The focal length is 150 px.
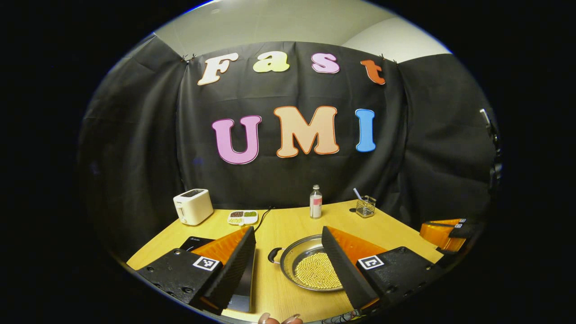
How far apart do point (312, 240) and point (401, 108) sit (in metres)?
1.120

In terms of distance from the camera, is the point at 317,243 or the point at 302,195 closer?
the point at 317,243

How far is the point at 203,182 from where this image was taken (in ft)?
2.600

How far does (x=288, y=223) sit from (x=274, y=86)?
83.9 cm

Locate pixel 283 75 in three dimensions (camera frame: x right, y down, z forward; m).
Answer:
(-0.025, -0.603, 0.702)

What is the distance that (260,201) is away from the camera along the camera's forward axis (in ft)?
2.734

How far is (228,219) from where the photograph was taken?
0.642 meters

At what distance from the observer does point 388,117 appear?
74.6 centimetres

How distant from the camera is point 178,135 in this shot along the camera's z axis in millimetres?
732

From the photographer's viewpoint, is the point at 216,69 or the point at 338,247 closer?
the point at 338,247

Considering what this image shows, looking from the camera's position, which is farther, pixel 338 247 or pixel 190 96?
pixel 190 96

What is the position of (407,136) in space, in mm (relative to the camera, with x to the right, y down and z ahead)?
(869, -237, 759)

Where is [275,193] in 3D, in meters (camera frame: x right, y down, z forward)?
(-0.075, 0.190, 0.827)

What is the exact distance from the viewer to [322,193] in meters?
0.835

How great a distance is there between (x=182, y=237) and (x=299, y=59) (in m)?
1.273

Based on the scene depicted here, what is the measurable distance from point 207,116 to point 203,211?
620mm

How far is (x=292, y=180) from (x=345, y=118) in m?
0.515

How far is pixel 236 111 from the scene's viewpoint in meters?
0.733

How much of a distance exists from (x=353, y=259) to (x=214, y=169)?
0.862m

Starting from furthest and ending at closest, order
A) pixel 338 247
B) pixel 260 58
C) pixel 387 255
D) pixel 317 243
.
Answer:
pixel 260 58 > pixel 317 243 > pixel 338 247 > pixel 387 255

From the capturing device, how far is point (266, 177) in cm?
80.6

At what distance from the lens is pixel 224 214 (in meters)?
0.719

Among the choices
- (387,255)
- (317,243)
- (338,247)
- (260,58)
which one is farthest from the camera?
(260,58)
